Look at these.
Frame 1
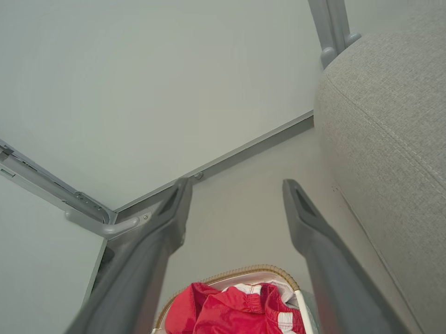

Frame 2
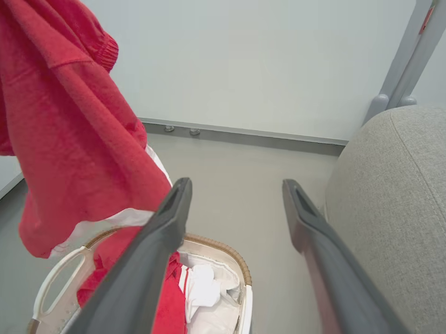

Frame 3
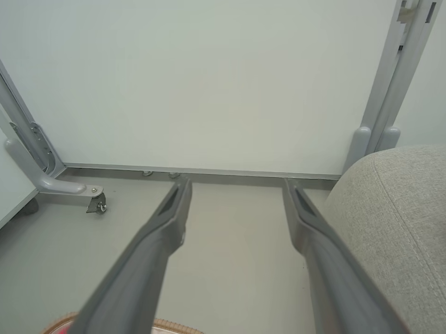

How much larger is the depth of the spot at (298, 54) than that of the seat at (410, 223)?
~25.4 cm.

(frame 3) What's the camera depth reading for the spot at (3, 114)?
~61.2 cm.

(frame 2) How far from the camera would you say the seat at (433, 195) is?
~23.4 cm.

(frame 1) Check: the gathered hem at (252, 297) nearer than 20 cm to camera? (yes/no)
No.

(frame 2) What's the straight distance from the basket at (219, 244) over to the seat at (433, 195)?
~29.8 cm.

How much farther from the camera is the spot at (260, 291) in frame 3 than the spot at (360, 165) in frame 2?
14.8 cm.

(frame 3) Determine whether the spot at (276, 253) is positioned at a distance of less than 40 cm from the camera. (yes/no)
No.

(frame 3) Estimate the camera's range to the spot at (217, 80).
~54.9 cm.

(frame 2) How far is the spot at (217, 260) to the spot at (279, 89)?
~49.0 cm.

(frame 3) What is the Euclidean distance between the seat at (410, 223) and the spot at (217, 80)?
~47.0 cm.

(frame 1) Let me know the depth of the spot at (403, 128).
~22.5 cm.

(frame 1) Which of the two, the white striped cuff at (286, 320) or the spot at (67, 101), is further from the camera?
The spot at (67, 101).

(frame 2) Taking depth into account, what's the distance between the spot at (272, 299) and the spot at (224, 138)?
~56.0 cm.

